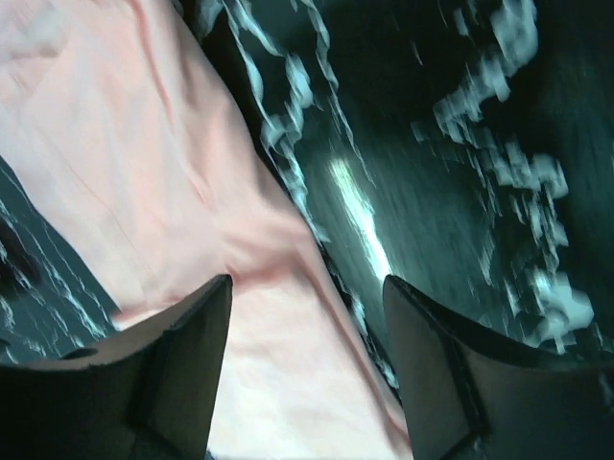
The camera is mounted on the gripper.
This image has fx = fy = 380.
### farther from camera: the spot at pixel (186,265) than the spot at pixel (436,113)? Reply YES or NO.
YES

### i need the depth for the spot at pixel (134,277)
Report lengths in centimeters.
about 34.3 centimetres

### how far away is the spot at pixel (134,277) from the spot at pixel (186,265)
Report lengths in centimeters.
about 7.0 centimetres

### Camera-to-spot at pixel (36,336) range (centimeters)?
about 48.2 centimetres

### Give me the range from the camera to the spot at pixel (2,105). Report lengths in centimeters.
about 29.7 centimetres

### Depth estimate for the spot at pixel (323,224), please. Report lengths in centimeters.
about 24.3 centimetres

